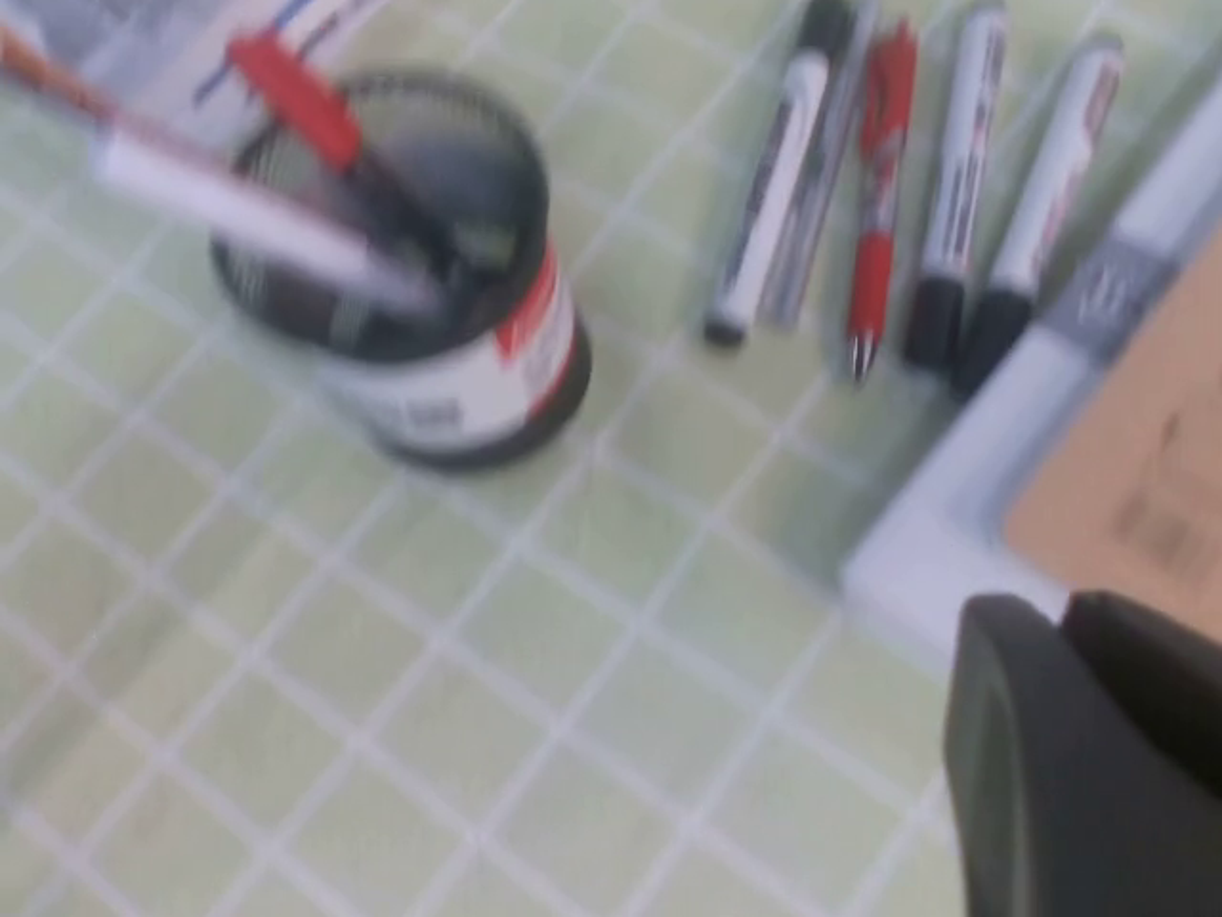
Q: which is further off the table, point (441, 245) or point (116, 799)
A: point (441, 245)
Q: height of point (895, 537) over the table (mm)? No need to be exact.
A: 22
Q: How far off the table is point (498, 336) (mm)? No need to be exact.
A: 81
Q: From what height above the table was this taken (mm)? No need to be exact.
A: 338
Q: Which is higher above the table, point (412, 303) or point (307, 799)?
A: point (412, 303)
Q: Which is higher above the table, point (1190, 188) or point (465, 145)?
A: point (465, 145)
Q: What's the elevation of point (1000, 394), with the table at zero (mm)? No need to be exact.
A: 23
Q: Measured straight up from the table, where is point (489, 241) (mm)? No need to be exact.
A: 68
